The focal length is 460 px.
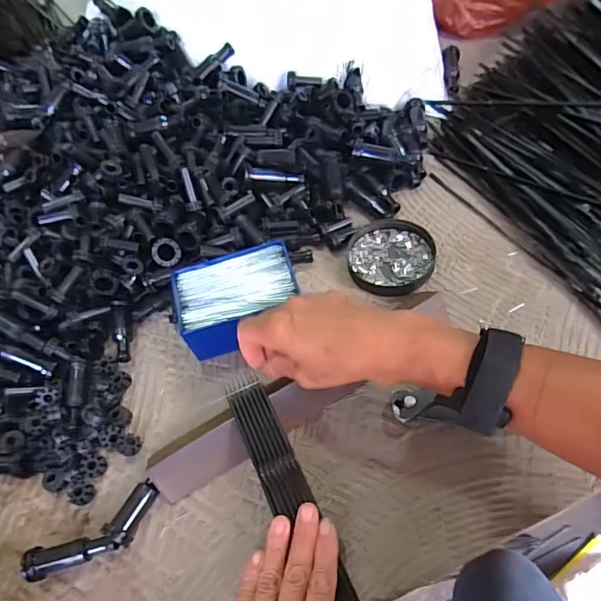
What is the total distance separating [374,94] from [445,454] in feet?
1.432

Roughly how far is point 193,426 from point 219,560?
115 mm

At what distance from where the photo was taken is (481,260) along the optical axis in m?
0.462

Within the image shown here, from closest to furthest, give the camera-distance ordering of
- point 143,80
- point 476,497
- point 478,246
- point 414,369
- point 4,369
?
point 414,369 → point 476,497 → point 4,369 → point 478,246 → point 143,80

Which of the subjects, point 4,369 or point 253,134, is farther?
point 253,134

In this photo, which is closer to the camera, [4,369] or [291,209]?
[4,369]

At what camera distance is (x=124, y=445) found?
1.240 feet

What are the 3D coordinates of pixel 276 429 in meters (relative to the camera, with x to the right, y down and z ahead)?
(-0.019, 0.104, 0.358)

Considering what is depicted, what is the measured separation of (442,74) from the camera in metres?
0.630

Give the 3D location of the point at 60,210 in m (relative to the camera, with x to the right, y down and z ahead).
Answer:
(-0.228, -0.080, 0.471)

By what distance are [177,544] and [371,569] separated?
5.87 inches

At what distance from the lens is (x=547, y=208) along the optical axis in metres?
0.480

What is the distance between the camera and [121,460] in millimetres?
388

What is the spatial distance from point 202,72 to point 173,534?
0.480 metres

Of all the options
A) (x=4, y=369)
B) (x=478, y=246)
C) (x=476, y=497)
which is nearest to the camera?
(x=476, y=497)

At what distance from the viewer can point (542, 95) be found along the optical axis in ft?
1.758

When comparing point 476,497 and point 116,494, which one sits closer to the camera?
point 476,497

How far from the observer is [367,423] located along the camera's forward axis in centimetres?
37.6

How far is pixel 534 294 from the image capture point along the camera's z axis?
0.428 metres

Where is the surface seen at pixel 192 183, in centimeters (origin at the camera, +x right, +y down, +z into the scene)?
(-10.1, -10.6, 46.9)

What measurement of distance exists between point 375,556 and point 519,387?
16.2 centimetres

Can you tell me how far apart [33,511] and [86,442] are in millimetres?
68

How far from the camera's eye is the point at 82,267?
457 millimetres
